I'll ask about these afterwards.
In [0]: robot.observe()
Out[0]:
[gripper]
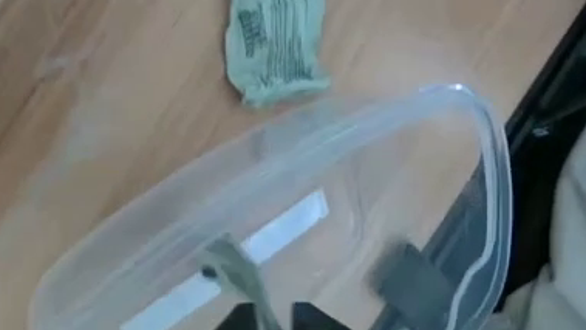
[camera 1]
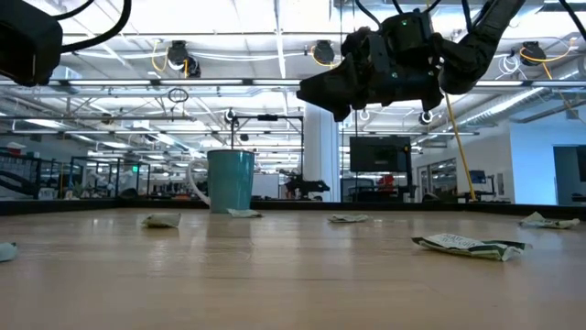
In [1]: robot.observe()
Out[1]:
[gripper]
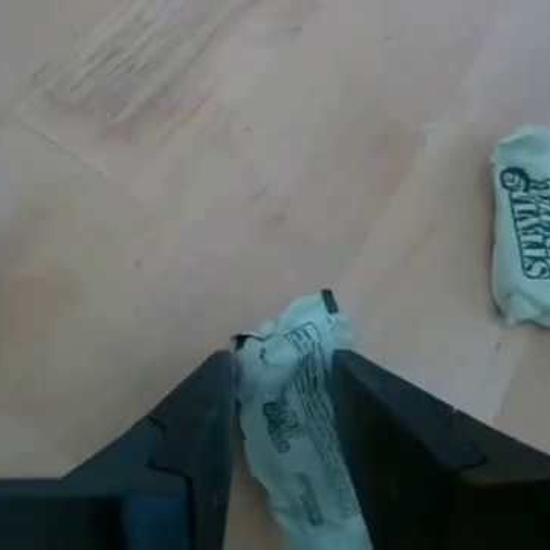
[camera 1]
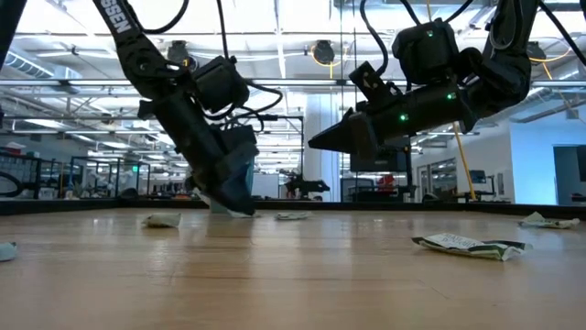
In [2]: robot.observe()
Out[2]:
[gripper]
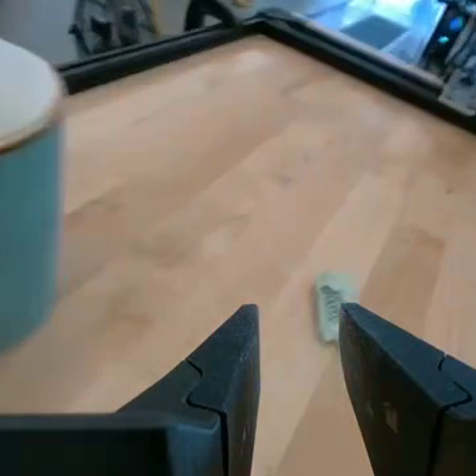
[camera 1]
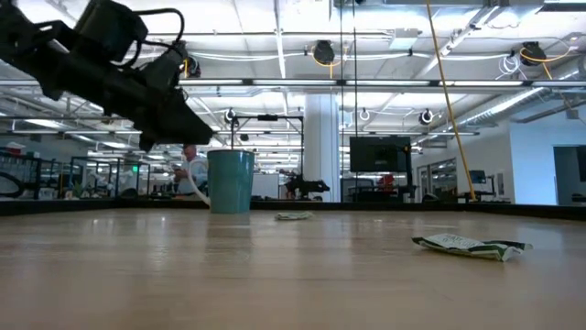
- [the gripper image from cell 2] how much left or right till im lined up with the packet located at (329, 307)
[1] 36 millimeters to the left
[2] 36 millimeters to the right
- [2] 36 millimeters to the right
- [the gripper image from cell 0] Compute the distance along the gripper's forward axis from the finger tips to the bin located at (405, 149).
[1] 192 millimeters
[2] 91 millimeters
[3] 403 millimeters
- [2] 91 millimeters
